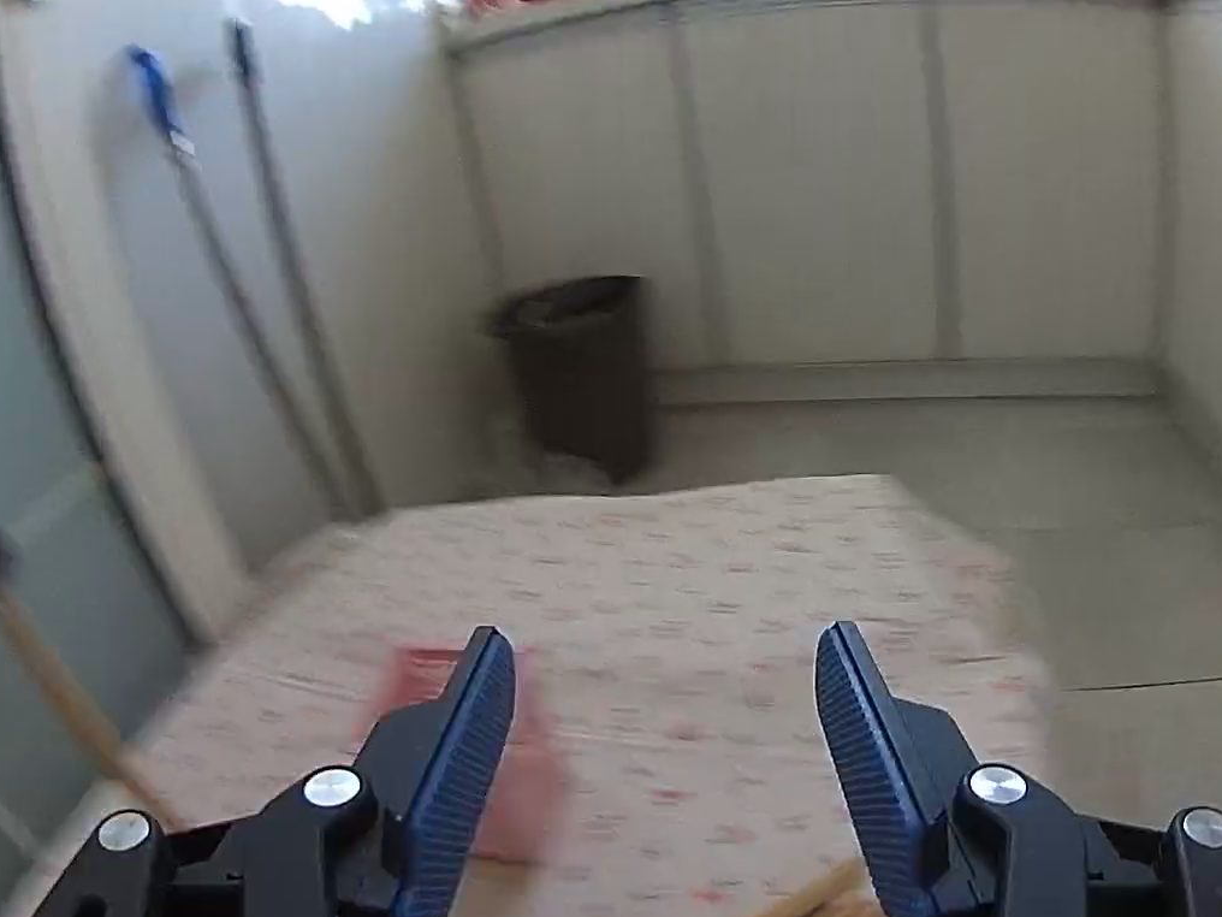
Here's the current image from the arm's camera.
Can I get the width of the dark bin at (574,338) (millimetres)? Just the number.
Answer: 204
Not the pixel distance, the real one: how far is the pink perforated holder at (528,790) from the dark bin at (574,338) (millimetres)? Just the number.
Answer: 778
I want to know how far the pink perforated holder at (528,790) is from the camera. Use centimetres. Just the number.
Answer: 37.1
